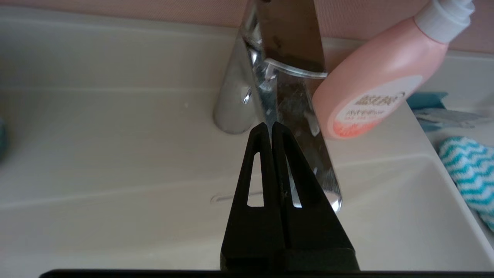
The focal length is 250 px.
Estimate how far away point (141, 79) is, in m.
0.271
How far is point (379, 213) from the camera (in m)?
0.379
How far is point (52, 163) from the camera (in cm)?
23.3
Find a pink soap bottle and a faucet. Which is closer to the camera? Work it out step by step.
Pink soap bottle: at (383, 72), depth ≈ 21.9 cm
Faucet: at (275, 41), depth ≈ 14.0 cm
Compare the depths: 14.0 < 21.9
Closer: faucet
